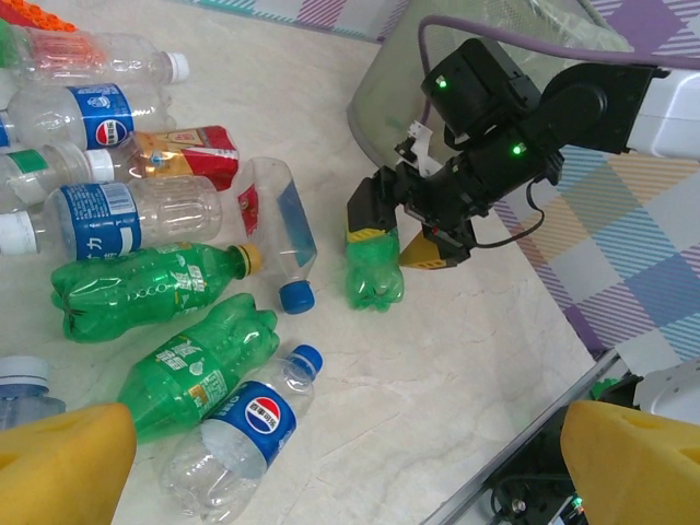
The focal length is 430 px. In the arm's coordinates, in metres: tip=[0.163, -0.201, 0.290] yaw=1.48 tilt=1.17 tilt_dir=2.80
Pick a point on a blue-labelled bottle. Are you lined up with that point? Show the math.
Blue-labelled bottle: at (224, 432)
Where the gripper would land if lowered straight down: below the picture
Offset right in the picture ≈ 0.034 m
Offset up in the picture ≈ 0.054 m
Picture right, in the arm's axes = (cos(yaw), sin(yaw)) = (cos(1.48), sin(1.48)) = (0.091, 0.996)
Picture up, in the arm's axes = (-sin(yaw), cos(yaw)) = (-0.996, 0.091)
Move = offset right × picture right + offset up × picture up = 0.034 × (0.091, 0.996) + 0.054 × (-0.996, 0.091) = (-0.051, 0.039) m
Target = tip + move = (0.163, -0.201) + (-0.051, 0.039) = (0.112, -0.162) m
Length of the move = √((-0.051)² + 0.039²) = 0.064 m
Lined up (within 0.02 m)? 0.064 ≥ 0.02, so no
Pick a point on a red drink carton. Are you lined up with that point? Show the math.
Red drink carton: at (191, 153)
Where the gripper would land if lowered straight down: below the picture
Offset right in the picture ≈ -0.040 m
Offset up in the picture ≈ 0.292 m
Picture right, in the arm's axes = (cos(yaw), sin(yaw)) = (cos(1.48), sin(1.48)) = (0.091, 0.996)
Picture up, in the arm's axes = (-sin(yaw), cos(yaw)) = (-0.996, 0.091)
Move = offset right × picture right + offset up × picture up = -0.040 × (0.091, 0.996) + 0.292 × (-0.996, 0.091) = (-0.294, -0.013) m
Target = tip + move = (0.163, -0.201) + (-0.294, -0.013) = (-0.131, -0.214) m
Length of the move = √((-0.294)² + (-0.013)²) = 0.294 m
Lined up (within 0.02 m)? 0.294 ≥ 0.02, so no
